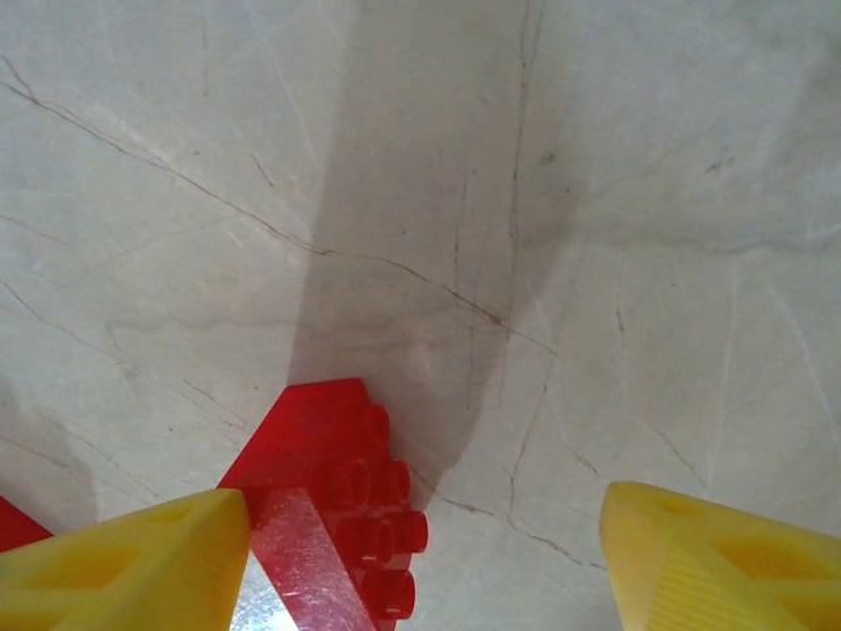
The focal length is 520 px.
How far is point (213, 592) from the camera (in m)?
0.08
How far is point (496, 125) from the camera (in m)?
0.09
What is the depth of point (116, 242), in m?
0.11
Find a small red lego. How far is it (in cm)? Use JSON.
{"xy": [337, 533], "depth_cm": 9.5}
